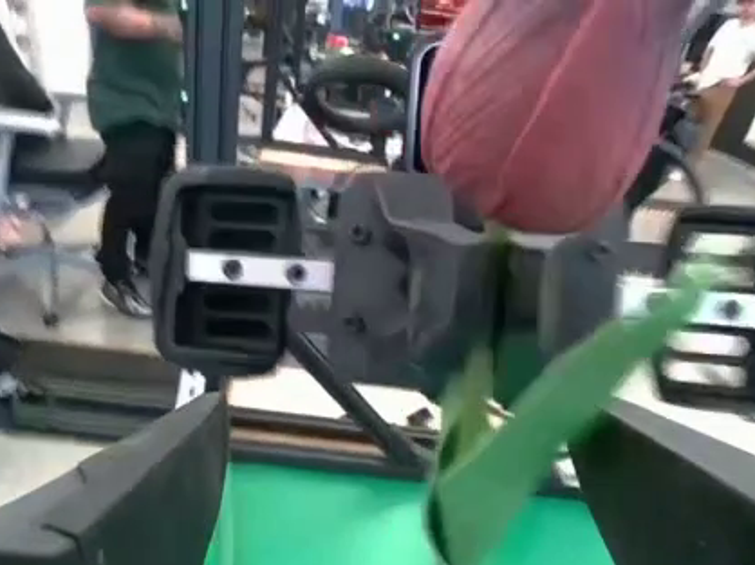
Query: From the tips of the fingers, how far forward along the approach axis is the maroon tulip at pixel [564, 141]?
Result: 2.8 cm.
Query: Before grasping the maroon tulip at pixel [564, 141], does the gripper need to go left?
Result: Nope.
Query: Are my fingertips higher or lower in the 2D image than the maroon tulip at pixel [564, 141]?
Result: Lower.
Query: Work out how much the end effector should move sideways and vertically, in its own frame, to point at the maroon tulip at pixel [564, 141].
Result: Right: 3.6 cm / up: 4.9 cm.
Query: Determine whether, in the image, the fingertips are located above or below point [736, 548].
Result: Above.
